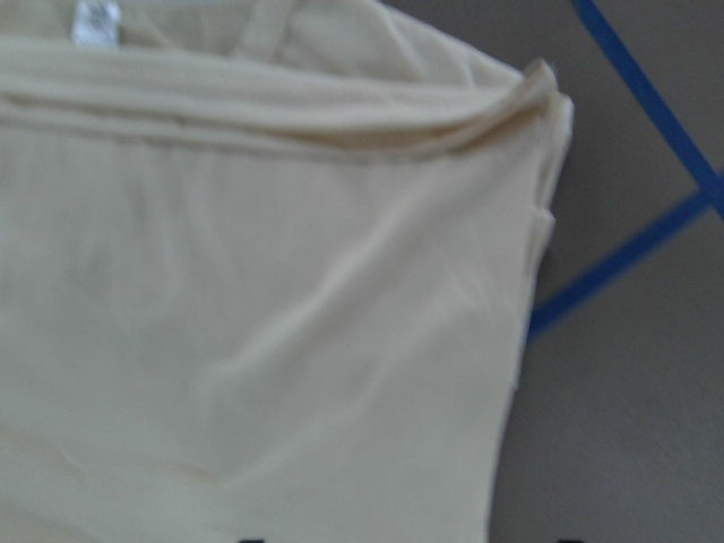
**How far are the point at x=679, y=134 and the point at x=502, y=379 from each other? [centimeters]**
14.5

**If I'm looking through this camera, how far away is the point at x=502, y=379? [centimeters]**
25.3

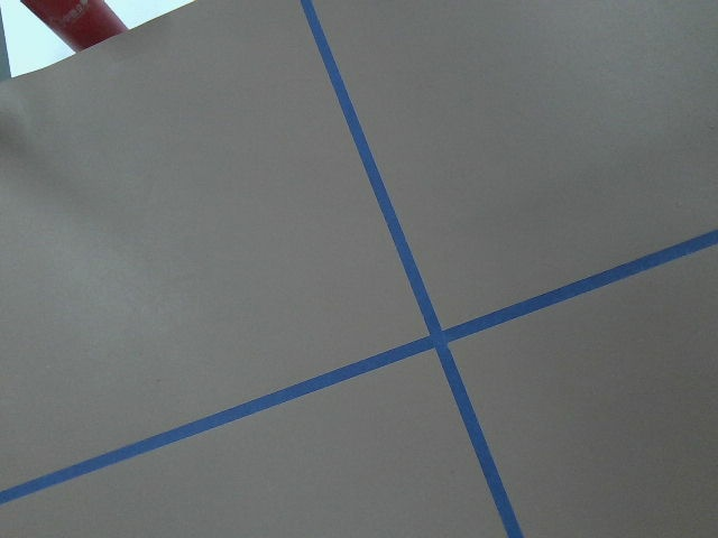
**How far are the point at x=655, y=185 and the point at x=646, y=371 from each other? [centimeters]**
14.3

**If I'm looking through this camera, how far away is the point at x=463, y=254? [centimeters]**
41.2

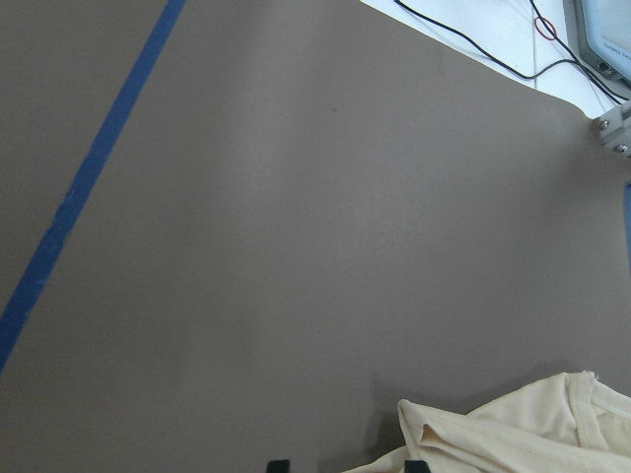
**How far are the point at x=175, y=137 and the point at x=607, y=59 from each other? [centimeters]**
66.0

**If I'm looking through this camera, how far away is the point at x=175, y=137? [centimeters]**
26.3

